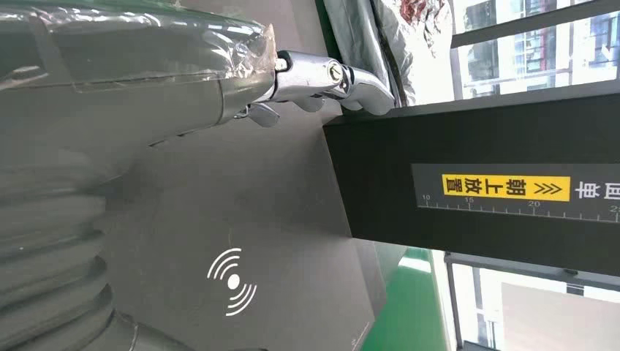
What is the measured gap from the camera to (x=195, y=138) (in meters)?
0.189
